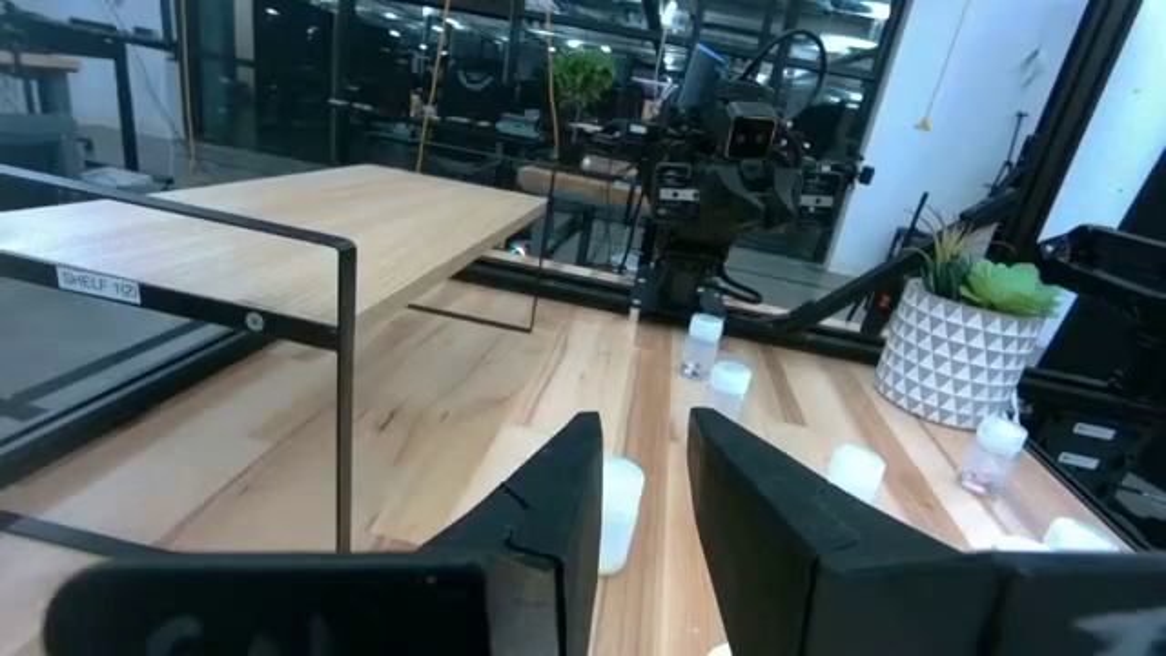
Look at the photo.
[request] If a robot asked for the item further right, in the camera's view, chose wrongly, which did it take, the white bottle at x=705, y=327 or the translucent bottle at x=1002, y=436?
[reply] The white bottle.
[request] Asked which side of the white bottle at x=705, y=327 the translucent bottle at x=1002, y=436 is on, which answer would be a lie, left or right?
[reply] Left.
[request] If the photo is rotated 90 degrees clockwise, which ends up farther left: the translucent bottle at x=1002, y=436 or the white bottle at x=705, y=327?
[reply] The translucent bottle.
